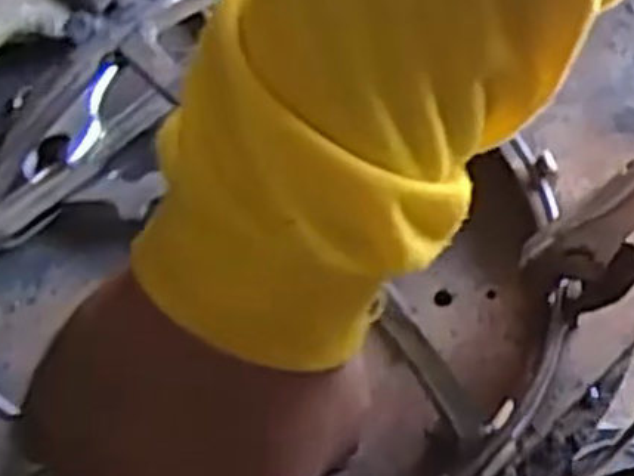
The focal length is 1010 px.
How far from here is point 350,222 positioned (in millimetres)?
240

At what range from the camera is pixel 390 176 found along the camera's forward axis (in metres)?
0.238

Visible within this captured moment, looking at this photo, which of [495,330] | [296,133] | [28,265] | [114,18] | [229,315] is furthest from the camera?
[28,265]

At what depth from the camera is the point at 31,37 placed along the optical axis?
53.4 centimetres

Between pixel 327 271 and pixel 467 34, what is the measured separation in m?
0.067

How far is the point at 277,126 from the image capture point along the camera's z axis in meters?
0.236

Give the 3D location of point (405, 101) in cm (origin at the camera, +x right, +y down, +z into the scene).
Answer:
(2.1, -3.2, 23.4)

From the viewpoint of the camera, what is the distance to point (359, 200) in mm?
238

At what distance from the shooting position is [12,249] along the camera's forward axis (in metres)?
0.464

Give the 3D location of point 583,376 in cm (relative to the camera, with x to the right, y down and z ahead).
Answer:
(10.6, 5.5, 39.9)

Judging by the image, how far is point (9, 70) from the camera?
21.37 inches

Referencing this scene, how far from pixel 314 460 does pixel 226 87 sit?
12.3cm

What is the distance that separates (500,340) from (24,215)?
8.40 inches

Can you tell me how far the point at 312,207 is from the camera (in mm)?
238

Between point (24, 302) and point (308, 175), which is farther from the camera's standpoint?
point (24, 302)

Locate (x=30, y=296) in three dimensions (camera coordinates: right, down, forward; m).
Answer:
(-0.124, 0.025, 0.458)

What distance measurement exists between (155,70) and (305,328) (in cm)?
13.3

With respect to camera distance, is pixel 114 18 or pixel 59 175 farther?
pixel 59 175

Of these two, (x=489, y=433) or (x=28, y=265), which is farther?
(x=28, y=265)

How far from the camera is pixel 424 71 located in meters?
0.230

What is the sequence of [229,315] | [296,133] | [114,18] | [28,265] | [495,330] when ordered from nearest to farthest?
1. [296,133]
2. [229,315]
3. [114,18]
4. [495,330]
5. [28,265]

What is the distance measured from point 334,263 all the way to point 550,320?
19.0 centimetres

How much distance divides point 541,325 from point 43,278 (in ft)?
0.712
